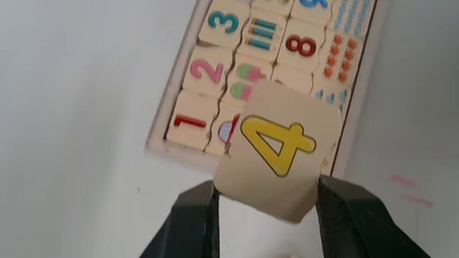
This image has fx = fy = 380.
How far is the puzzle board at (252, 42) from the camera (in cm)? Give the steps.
Real size: about 12.8 cm
Endpoints: (189, 26), (369, 72)
Size in the image = sqrt((369 - 189)^2 + (72 - 26)^2) = 186 px
Distance from the camera = focal length * real size / size in the image = 380 * 12.8 / 186 = 26.2 cm
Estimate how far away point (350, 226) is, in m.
0.07
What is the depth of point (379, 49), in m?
0.26
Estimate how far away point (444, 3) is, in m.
0.27
